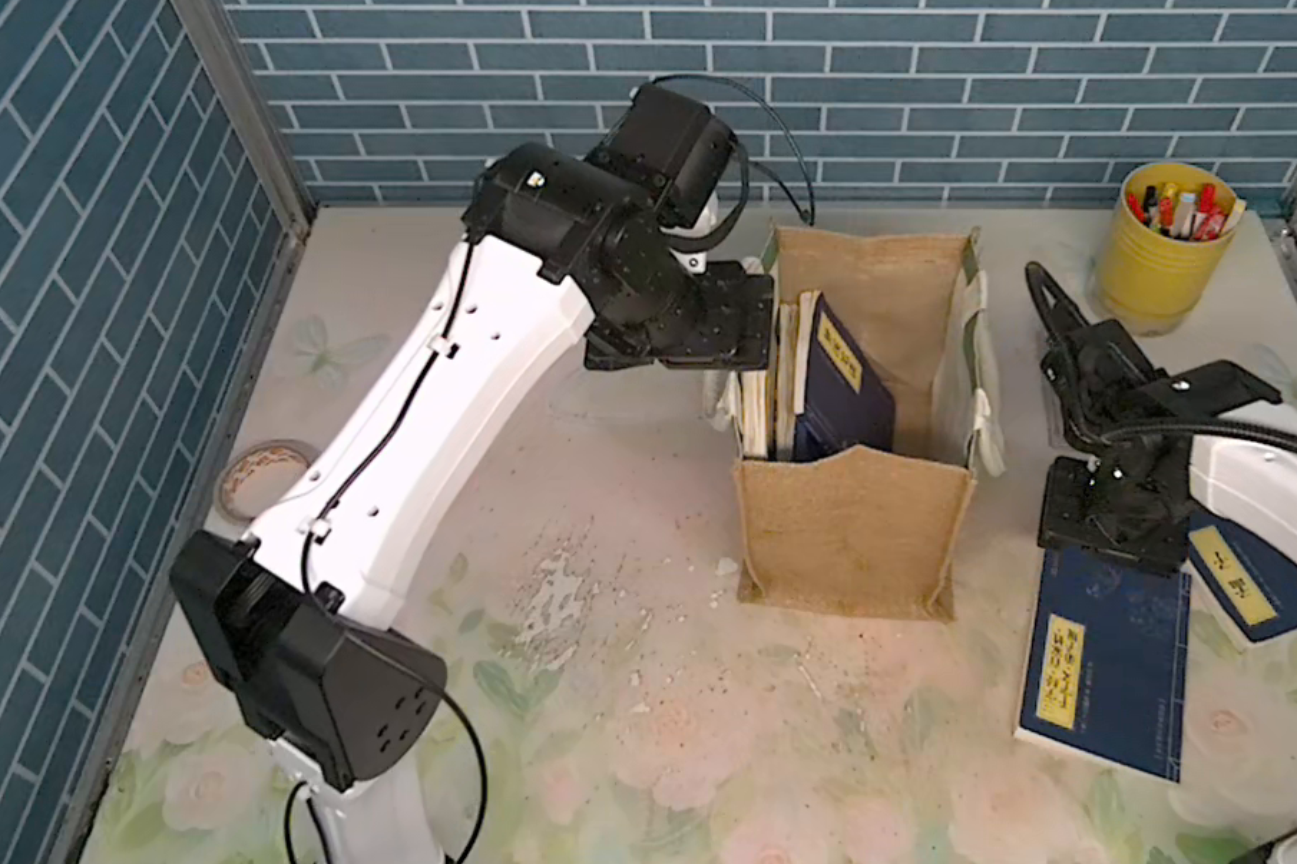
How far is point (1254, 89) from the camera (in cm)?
114.6
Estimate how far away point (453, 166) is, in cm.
123.1
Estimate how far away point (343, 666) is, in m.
0.432
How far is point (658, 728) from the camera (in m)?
0.860
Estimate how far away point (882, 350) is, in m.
1.000
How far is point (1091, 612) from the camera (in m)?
0.917
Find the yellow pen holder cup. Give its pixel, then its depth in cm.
(1174, 222), 106.5 cm
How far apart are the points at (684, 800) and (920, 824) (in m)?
0.185
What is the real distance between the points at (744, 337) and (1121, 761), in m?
0.479
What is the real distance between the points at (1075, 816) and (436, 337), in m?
0.643
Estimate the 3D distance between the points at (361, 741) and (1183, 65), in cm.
101.2
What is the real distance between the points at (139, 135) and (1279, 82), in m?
1.144
